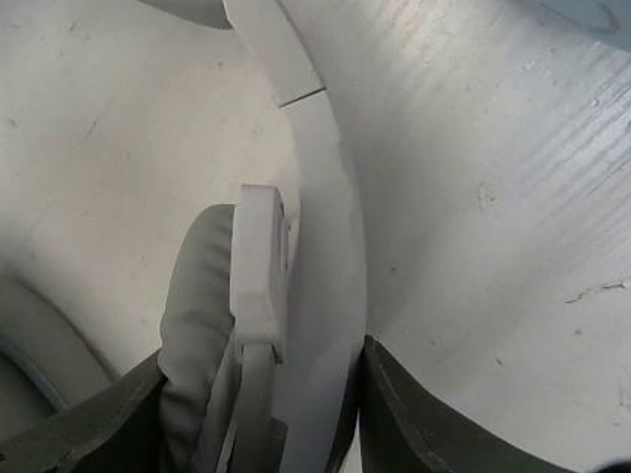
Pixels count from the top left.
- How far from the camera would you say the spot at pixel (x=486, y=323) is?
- Estimated at 178mm.
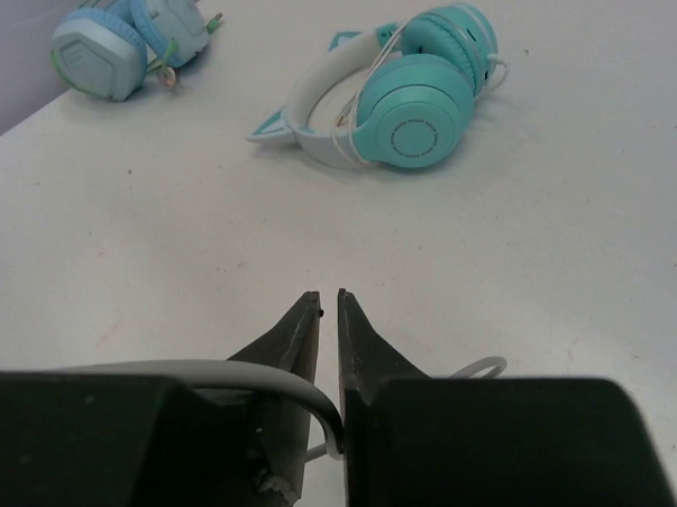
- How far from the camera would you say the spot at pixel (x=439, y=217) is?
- Estimated at 325mm.
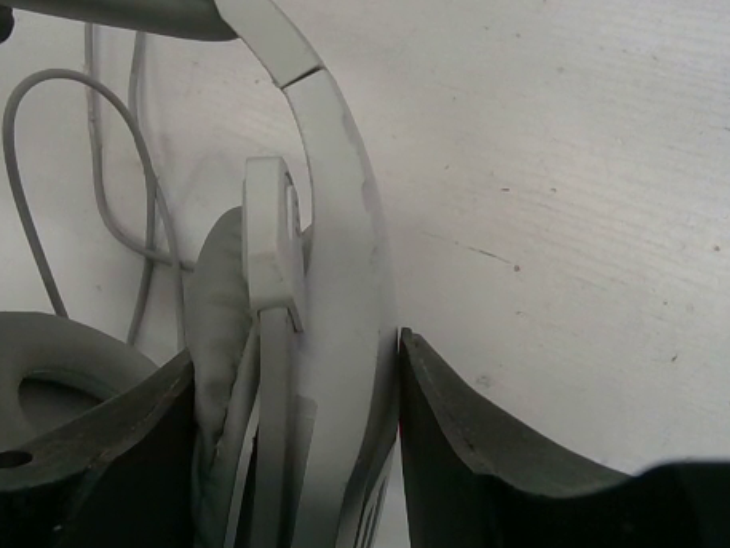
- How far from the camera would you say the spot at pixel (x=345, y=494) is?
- Estimated at 113mm.
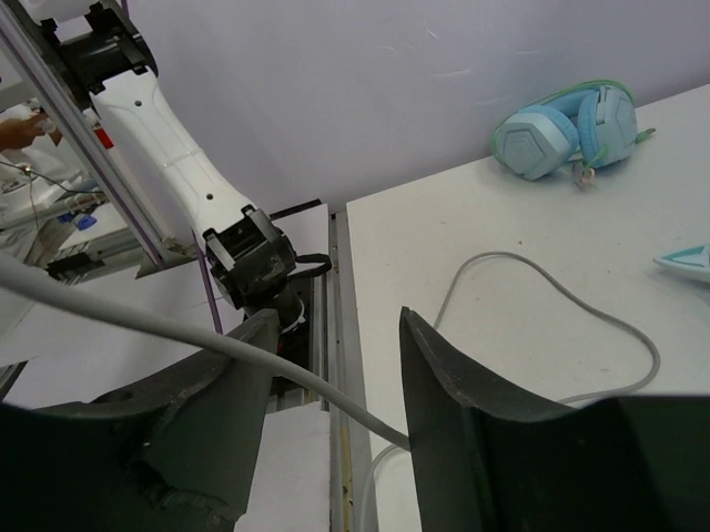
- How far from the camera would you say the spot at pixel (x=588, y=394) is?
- Estimated at 343mm.
